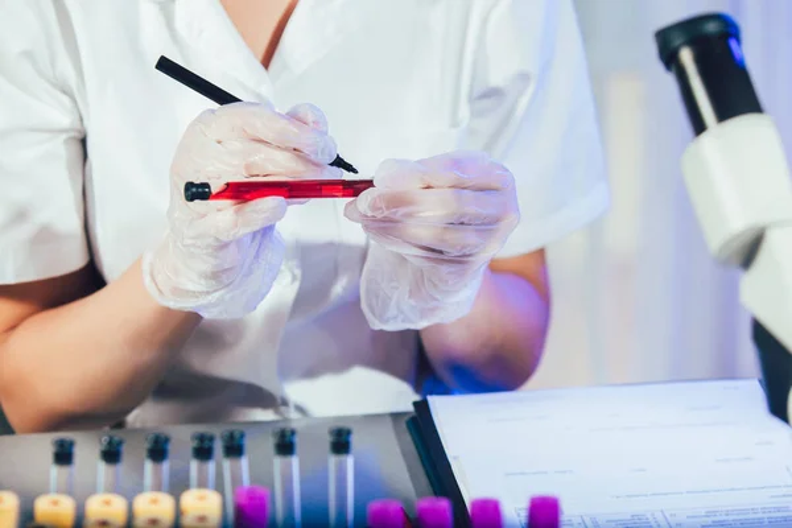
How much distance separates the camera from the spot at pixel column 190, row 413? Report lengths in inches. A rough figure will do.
45 in.

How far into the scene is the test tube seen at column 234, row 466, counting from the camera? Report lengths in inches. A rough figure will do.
36 in.

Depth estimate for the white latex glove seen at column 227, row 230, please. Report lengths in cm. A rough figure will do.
92 cm.

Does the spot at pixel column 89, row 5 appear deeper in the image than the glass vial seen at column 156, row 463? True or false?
True.

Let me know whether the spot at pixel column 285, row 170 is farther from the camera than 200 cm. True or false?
False.

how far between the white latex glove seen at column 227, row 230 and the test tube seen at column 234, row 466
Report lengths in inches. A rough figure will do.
6 in.

